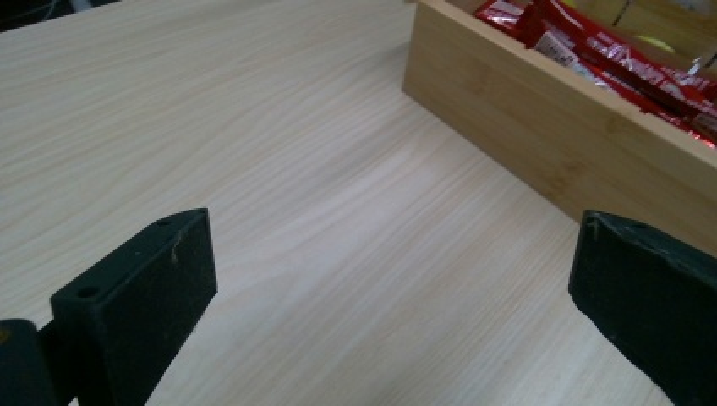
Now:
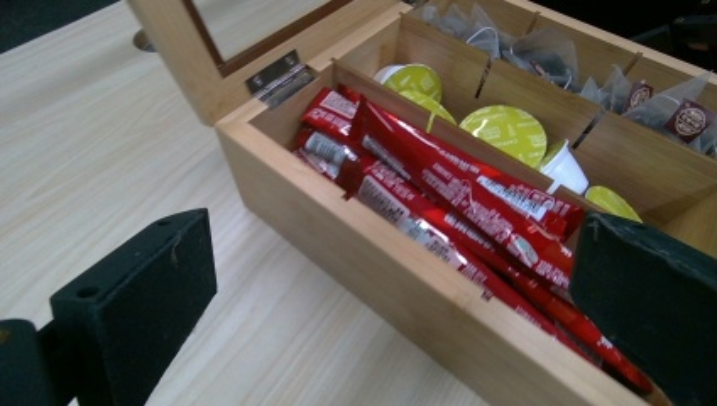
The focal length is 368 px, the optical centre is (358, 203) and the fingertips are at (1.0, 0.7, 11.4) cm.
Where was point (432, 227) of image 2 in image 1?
[594, 74]
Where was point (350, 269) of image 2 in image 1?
[505, 123]
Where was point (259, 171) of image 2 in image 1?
[447, 36]
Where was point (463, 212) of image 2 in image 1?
[621, 65]
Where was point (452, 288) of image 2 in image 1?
[616, 103]
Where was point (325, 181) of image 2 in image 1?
[508, 37]
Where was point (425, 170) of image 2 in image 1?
[590, 37]
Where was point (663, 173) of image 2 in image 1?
out of view
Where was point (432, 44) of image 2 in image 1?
out of view
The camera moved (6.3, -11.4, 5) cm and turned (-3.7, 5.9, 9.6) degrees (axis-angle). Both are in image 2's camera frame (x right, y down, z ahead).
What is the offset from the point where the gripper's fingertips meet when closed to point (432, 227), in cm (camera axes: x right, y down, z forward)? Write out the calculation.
In image 1: (594, 74)
Lens distortion: small
Without the rotation = (594, 74) rotated by (3.7, -5.9, -9.6) degrees = (524, 21)
Shift in y = 21 − 227 = -206 px
Pixels from centre = 21 − 203 = -182 px
Depth = (focal length × move down − pixels from centre × move ahead) ÷ shift = (368 × (-11.4) − (-182) × 5) ÷ (-206) = (-4195.2 − (-910)) ÷ (-206) = -3285.2 ÷ (-206) = 15.9 cm
Right of the camera = (x − centre x) × depth ÷ focal length = (432 − 358) × 15.9 ÷ 368 = 3.2 cm
Down from the camera = (y − centre y) × depth ÷ focal length = (227 − 203) × 15.9 ÷ 368 = 1.0 cm
From the fingertips = (right, down, depth) − fingertips = (3.2, 1.0, 15.9) − (1.0, 0.7, 11.4) = (2.2, 0.3, 4.5) cm
Is that point where the fingertips would close? no
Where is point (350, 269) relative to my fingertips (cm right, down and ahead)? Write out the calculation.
In image 1: (505, 123)
Lens distortion: small
Without the rotation = (505, 123) rotated by (3.7, -5.9, -9.6) degrees = (448, 81)
Shift in y = 81 − 269 = -188 px
Pixels from centre = 81 − 203 = -122 px
Depth = (focal length × move down − pixels from centre × move ahead) ÷ shift = (368 × (-11.4) − (-122) × 5) ÷ (-188) = (-4195.2 − (-610)) ÷ (-188) = -3585.2 ÷ (-188) = 19.1 cm
Right of the camera = (x − centre x) × depth ÷ focal length = (350 − 358) × 19.1 ÷ 368 = -0.4 cm
Down from the camera = (y − centre y) × depth ÷ focal length = (269 − 203) × 19.1 ÷ 368 = 3.4 cm
From the fingertips = (right, down, depth) − fingertips = (-0.4, 3.4, 19.1) − (1.0, 0.7, 11.4) = (-1.4, 2.7, 7.7) cm
Is that point where the fingertips would close? no
